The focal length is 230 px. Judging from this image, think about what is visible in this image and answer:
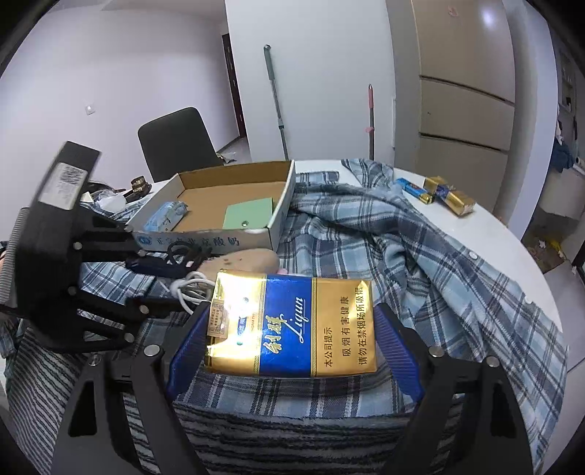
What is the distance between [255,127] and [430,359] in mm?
1525

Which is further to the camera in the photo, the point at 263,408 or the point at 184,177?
the point at 184,177

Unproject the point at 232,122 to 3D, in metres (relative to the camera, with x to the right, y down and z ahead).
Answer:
(-1.083, -2.234, 3.597)

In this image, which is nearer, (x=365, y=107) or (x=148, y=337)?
(x=148, y=337)

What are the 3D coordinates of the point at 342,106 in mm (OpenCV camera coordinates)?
(306, -828, 1140)

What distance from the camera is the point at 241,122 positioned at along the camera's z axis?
371.2 centimetres

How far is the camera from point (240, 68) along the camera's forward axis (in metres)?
1.057

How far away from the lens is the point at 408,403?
0.363 ft

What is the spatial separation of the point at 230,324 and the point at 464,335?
0.565 feet

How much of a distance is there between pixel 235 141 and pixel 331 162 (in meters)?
3.829

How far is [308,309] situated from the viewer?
4.43 inches

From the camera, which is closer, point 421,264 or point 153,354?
point 153,354

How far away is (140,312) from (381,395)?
0.189 metres

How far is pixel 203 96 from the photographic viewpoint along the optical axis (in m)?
2.625

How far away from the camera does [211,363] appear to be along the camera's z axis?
0.093 meters

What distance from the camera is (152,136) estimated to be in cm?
88.3

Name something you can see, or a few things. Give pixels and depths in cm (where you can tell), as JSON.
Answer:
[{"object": "gold-and-blue Liqun cigarette pack", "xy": [293, 325], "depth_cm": 10.8}, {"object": "plaid shirt", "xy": [402, 255], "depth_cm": 20.0}, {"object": "white table", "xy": [501, 251]}]

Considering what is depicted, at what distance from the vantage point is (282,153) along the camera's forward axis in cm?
141.5
